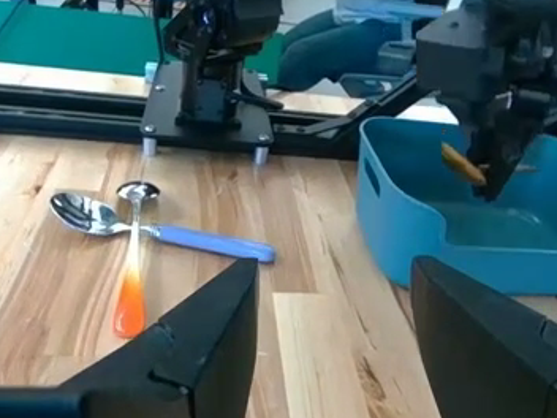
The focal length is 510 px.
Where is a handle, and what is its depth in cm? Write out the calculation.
Location: (192, 238)
Opposite edges: (156, 231), (274, 255)
Size in pixels = sqrt((274 - 156)^2 + (255 - 231)^2) = 120 px
Real size ≈ 8.9 cm
Depth = focal length * real size / size in pixels = 510 * 8.9 / 120 = 37.8 cm
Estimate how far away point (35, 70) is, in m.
0.605
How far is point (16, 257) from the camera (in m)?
0.341
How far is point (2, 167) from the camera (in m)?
0.429
